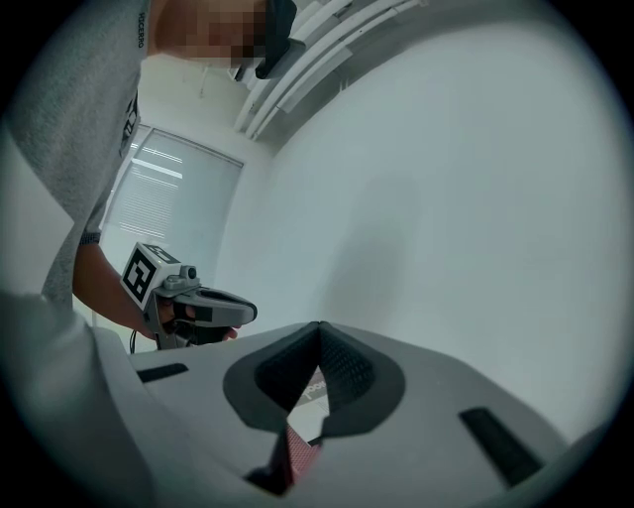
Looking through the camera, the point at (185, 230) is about 99.7 cm away.
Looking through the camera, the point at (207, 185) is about 110.8 cm away.
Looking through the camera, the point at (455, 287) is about 24.6 cm away.
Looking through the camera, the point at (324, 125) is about 83.3 cm away.
